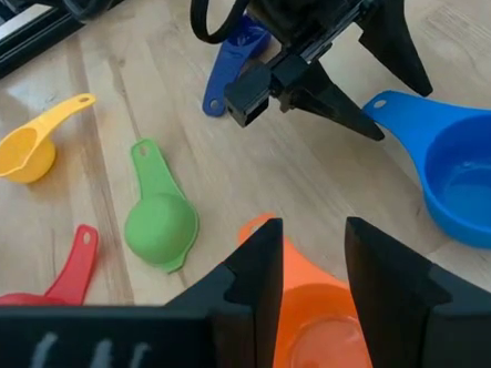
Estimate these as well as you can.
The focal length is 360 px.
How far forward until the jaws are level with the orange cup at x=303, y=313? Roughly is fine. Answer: 8 cm
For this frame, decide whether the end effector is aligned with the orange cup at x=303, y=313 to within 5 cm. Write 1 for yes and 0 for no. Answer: 0
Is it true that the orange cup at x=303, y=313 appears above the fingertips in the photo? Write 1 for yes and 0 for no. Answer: 0
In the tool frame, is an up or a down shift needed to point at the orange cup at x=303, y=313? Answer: down
